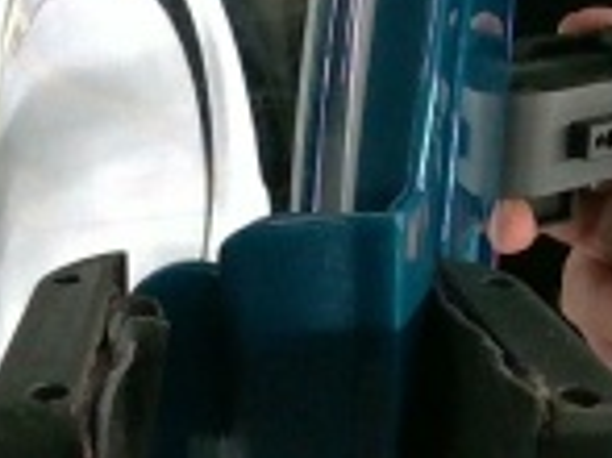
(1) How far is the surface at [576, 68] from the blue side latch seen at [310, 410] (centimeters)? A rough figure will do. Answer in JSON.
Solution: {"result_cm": 18}
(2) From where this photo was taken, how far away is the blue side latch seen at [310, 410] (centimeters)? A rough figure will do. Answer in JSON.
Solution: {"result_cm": 10}
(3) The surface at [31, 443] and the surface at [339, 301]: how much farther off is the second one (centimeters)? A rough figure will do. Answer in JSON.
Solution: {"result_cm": 2}
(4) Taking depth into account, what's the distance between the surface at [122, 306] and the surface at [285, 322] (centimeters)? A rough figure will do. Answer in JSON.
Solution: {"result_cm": 2}
